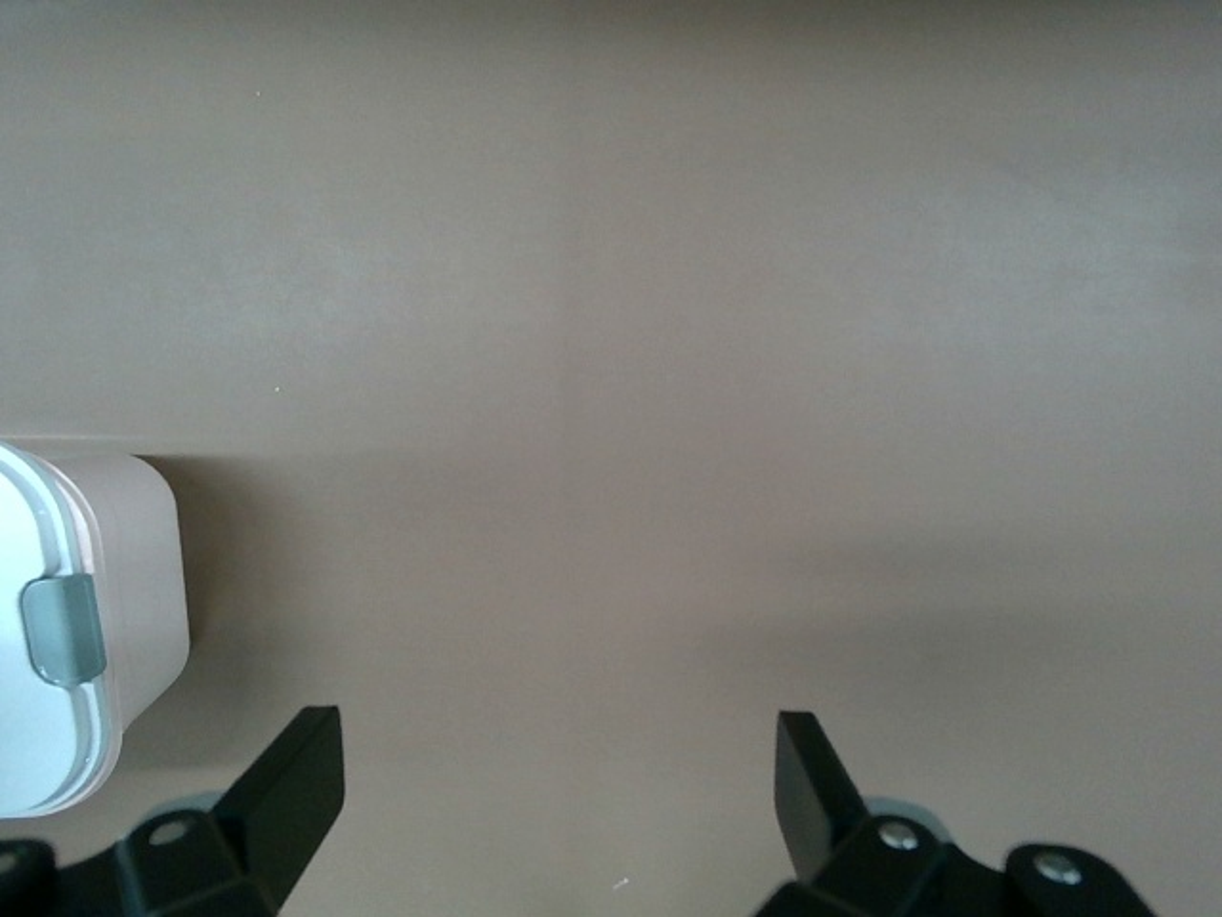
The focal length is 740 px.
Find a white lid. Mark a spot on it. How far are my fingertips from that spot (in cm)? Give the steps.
Where the fingertips would meet: pixel (567, 730), depth ≈ 16.4 cm
White lid: pixel (52, 648), depth ≈ 42.2 cm
Ahead = object depth − fingertip depth = 42.2 − 16.4 = 25.8 cm
Right of the fingertips ≈ -31.4 cm
Down from the fingertips ≈ 4.8 cm
Total distance = √(ahead² + right² + down²) = √(25.8² + (-31.4)² + 4.8²) = 40.9 cm
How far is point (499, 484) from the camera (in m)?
0.579
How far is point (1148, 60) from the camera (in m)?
0.555
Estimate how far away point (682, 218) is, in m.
0.561
